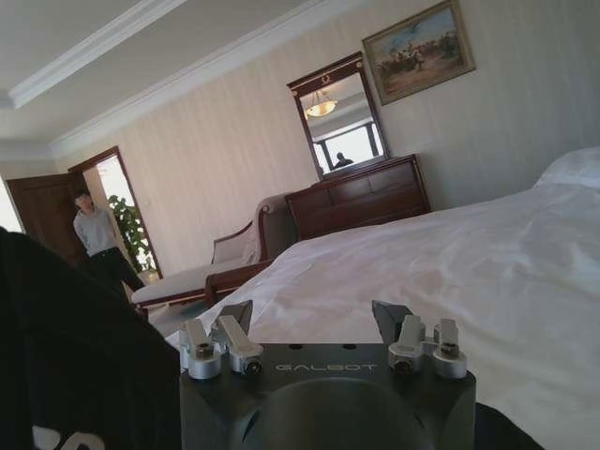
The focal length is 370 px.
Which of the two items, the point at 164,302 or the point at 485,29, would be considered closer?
the point at 485,29

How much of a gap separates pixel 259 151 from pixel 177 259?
1716 millimetres

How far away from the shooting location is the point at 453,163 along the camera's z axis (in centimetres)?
319.9

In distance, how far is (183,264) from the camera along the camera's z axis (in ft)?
14.641

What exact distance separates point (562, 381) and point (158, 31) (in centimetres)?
348.2

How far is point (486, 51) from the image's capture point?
295.2 cm

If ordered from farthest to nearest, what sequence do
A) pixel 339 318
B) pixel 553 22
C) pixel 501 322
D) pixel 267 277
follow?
pixel 553 22 > pixel 267 277 > pixel 339 318 > pixel 501 322

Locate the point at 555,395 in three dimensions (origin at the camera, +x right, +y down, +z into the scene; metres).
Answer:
(0.239, 0.155, 0.335)

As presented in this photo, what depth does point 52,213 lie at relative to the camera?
4472 millimetres

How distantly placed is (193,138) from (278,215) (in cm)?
150.3

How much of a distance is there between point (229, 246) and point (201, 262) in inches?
21.90

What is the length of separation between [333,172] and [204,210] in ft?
5.198

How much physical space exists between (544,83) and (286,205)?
229.1cm

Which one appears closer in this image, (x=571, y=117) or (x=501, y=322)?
(x=501, y=322)

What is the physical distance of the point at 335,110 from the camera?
11.239 ft

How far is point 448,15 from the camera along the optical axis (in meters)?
2.988

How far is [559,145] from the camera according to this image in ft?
9.502

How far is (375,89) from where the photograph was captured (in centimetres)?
329.8

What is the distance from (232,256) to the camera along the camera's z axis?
4005mm

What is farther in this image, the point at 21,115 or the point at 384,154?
the point at 21,115

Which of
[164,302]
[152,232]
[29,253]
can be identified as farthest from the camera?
[152,232]

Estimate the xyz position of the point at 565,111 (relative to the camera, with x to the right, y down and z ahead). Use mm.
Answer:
(2107, -907, 2839)

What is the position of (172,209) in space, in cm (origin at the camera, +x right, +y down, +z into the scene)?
(-147.2, -21.0, 436.2)
